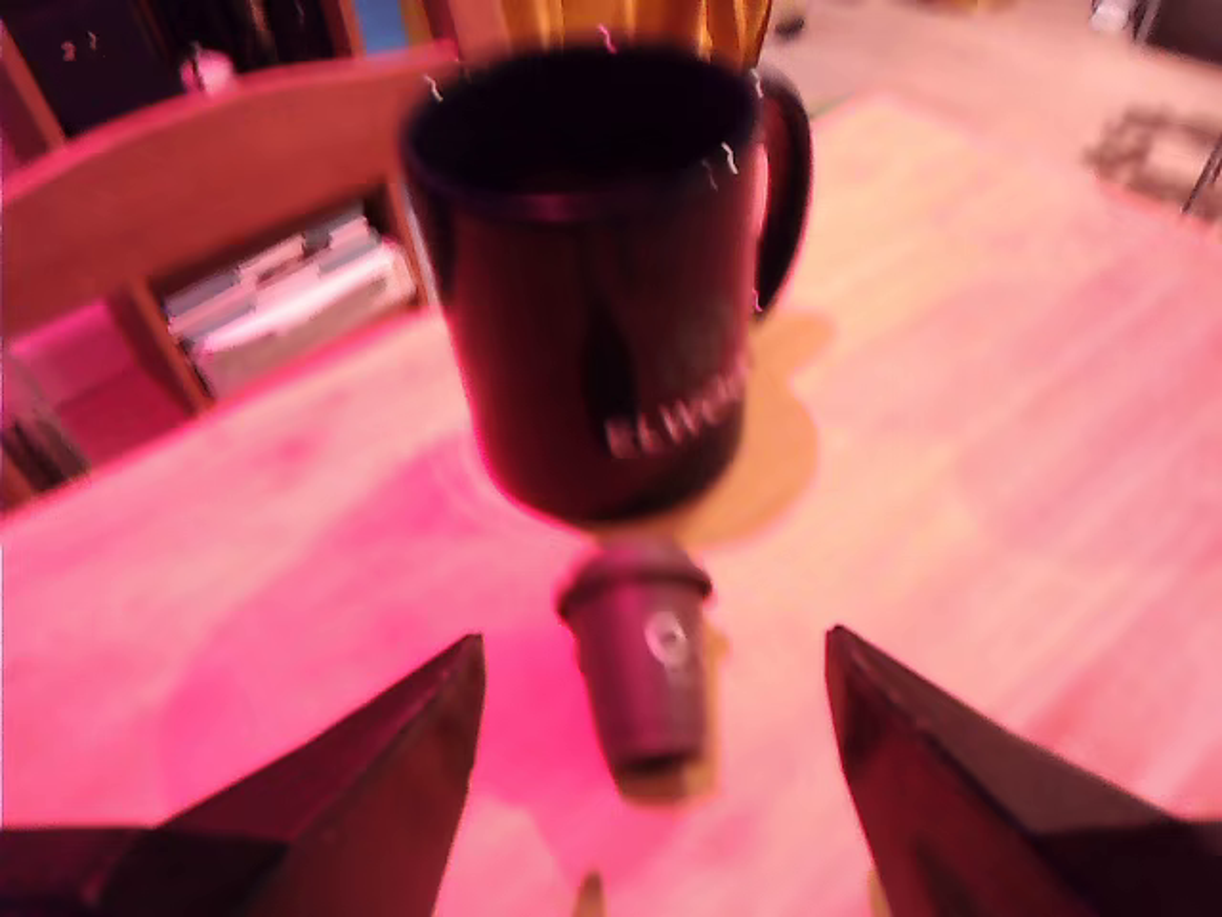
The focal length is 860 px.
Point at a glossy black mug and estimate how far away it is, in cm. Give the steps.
Pixel: (583, 176)
Edge pixels: (582, 48), (693, 491)
Apparent size = √((693 - 582)² + (491 - 48)²) = 457 px
Physical size ≈ 11.8 cm
Distance from the camera = focal length × physical size / apparent size = 860 × 11.8 / 457 = 22.2 cm
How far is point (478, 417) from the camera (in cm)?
23.1
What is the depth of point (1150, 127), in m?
1.819
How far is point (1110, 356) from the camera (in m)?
0.269
